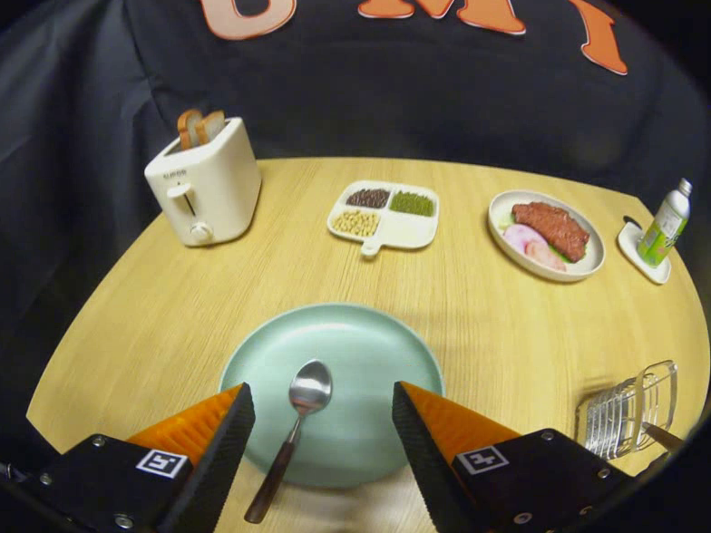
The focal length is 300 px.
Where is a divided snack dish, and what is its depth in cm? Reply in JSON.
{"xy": [406, 228], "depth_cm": 43.0}
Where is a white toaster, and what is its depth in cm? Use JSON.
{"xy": [204, 179], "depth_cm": 36.9}
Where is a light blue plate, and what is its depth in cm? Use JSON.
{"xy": [374, 353], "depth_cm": 29.3}
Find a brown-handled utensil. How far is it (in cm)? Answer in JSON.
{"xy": [309, 392], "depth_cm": 26.2}
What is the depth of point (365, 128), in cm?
63.3
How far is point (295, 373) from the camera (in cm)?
28.7
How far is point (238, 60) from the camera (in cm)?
54.7
